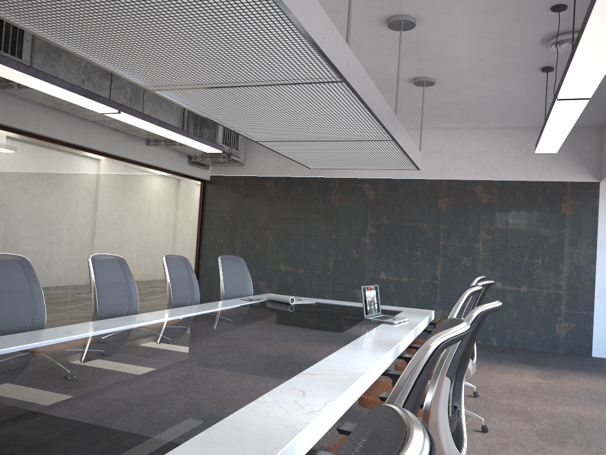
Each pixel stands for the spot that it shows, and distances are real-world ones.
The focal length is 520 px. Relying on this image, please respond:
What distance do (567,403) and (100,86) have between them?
5766 mm

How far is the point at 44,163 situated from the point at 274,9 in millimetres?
5198

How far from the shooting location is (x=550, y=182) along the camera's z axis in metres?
7.91

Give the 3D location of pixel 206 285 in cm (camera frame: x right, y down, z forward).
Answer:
(-179, 108, 979)

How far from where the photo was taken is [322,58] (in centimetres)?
275

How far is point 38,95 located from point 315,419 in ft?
16.1

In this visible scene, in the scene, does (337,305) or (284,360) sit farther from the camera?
(337,305)

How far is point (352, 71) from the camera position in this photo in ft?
10.2

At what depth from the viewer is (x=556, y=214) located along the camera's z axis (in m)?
7.86

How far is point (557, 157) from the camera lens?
790 centimetres

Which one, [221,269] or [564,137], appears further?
[221,269]

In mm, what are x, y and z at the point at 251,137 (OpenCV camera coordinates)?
(-484, -839, 4909)

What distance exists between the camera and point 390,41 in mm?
5075

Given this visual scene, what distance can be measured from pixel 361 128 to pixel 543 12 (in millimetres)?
1751

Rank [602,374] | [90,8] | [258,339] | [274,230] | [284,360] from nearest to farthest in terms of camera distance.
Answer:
1. [90,8]
2. [284,360]
3. [258,339]
4. [602,374]
5. [274,230]

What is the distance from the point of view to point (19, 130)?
601 centimetres

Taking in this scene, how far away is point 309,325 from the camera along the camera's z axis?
12.7 ft

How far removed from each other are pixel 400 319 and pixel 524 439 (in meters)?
1.26

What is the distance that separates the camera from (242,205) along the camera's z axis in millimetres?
9632

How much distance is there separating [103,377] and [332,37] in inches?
76.4

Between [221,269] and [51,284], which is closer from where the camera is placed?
[221,269]

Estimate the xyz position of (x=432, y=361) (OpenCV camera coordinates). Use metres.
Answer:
(0.30, 0.31, 1.20)

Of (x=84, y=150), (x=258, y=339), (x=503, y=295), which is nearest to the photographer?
(x=258, y=339)
